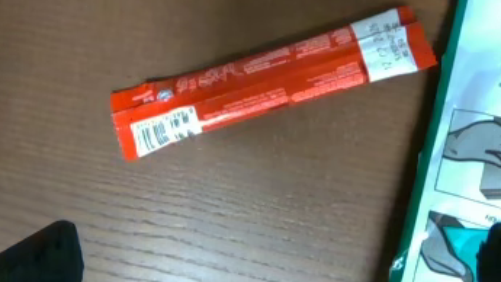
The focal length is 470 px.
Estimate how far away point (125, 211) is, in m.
0.23
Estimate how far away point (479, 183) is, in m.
0.20
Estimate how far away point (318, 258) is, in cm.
22.9
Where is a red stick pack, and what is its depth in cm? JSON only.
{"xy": [167, 109], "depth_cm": 22.9}
